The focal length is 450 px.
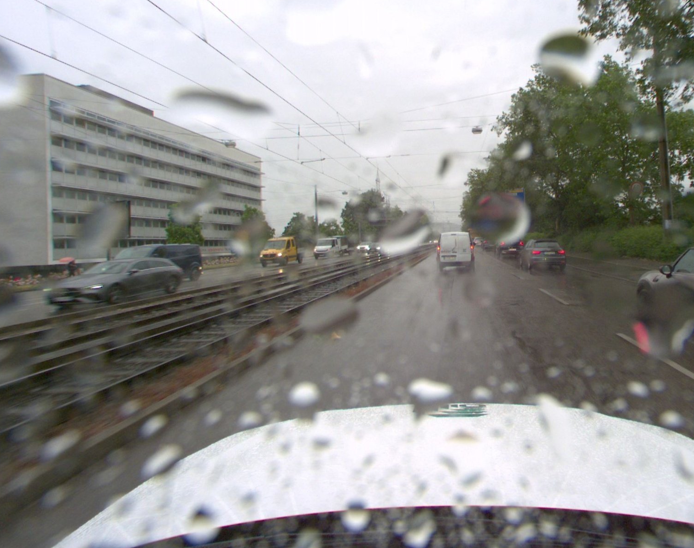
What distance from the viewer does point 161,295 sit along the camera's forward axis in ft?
59.7

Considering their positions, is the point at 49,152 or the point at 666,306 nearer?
the point at 666,306

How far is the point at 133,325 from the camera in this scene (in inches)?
437

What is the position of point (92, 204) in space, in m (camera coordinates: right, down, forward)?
(-35.46, -10.39, 73.86)

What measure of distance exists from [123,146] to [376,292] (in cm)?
7753

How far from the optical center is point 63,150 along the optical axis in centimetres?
6943

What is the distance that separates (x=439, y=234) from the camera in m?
19.1

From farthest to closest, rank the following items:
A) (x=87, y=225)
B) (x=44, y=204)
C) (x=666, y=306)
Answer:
(x=87, y=225) > (x=44, y=204) > (x=666, y=306)

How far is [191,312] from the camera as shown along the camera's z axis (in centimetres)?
1290

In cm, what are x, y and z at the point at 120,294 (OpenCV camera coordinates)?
(-695, 54, 1643)

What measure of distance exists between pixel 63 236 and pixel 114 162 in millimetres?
14616

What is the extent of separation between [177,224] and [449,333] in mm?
46616

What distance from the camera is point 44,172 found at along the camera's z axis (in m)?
67.0

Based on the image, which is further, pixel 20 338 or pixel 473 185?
pixel 473 185

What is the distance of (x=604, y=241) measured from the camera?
83.5 ft

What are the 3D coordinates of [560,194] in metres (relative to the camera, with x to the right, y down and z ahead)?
(24.74, -8.91, 47.19)

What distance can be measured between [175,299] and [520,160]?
27.5 meters

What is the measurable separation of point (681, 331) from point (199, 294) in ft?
51.0

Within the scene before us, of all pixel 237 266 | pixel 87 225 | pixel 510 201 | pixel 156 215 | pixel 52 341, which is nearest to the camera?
pixel 52 341

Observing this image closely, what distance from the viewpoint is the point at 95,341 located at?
1003 cm

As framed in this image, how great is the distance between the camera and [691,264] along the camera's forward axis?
562cm

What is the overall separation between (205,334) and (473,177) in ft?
224

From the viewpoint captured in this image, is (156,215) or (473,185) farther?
(156,215)
